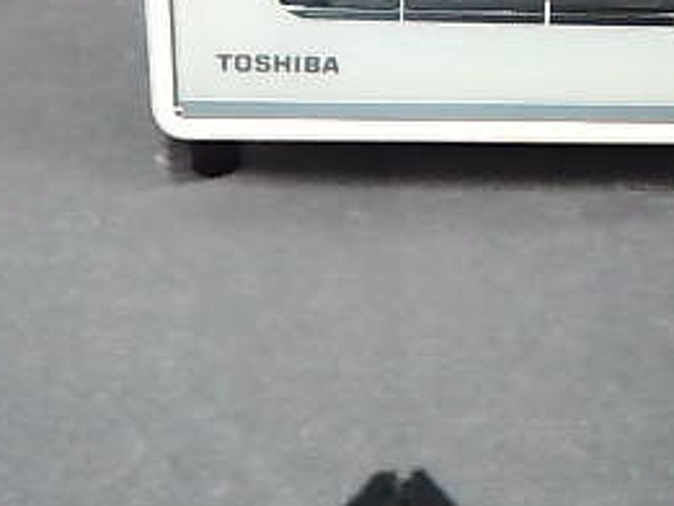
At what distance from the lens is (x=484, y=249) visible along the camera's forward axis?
1.327 feet

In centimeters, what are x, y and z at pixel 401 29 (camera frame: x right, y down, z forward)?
(2.2, -7.6, 39.9)

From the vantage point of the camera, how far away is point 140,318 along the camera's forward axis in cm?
36.6

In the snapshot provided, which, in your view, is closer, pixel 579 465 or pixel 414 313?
pixel 579 465

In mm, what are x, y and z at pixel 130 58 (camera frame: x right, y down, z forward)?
(-93, -88, 538)

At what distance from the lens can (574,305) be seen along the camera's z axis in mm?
376

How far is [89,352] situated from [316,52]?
0.128 metres

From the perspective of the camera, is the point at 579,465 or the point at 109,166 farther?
the point at 109,166

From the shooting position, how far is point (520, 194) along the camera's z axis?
1.436 ft

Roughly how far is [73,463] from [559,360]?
0.472 ft

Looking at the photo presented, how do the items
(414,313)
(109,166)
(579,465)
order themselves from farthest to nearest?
(109,166)
(414,313)
(579,465)

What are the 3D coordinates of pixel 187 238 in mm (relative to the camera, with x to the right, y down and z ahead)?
(-51, -5, 405)

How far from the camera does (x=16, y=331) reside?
0.358m

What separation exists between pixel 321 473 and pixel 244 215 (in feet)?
0.444

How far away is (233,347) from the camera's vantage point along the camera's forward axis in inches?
13.92

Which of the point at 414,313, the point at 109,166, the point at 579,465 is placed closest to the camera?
the point at 579,465

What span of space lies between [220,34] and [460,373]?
140mm

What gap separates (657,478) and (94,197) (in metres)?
0.225

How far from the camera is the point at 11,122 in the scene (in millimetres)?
478

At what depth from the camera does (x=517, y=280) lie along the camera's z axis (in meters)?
0.389

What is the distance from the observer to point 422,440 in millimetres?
319

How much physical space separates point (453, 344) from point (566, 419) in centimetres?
4.5
